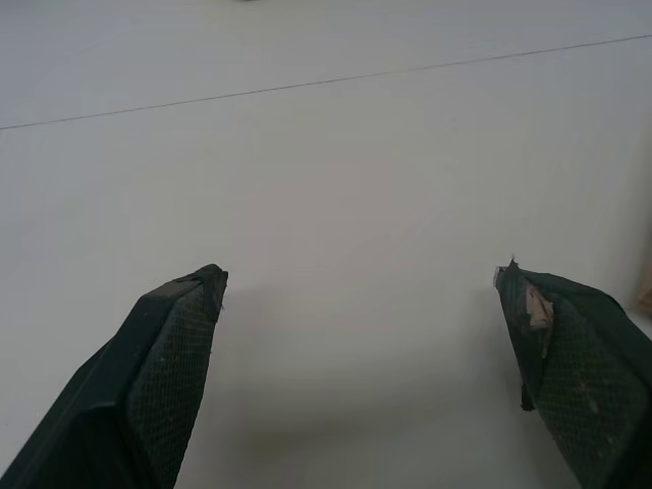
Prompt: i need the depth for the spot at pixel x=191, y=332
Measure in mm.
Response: 79 millimeters.

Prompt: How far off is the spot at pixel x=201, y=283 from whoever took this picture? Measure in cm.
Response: 8.8 centimeters.

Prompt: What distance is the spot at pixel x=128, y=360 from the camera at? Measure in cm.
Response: 6.1 centimeters.

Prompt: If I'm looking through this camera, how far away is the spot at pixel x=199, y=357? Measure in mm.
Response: 84 millimeters.

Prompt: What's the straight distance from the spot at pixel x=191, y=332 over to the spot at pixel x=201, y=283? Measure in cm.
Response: 1.3 centimeters.

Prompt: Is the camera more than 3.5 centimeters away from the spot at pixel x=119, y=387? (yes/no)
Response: Yes.

